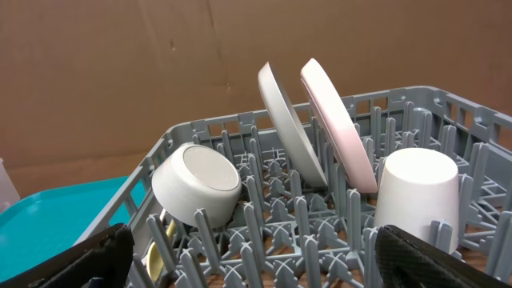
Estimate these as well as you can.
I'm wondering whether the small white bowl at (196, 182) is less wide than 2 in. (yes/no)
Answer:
no
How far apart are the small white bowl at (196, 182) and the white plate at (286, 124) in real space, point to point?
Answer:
about 12.1 cm
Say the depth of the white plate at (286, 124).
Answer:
about 27.5 cm
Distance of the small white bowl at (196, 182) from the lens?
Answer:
about 29.5 cm
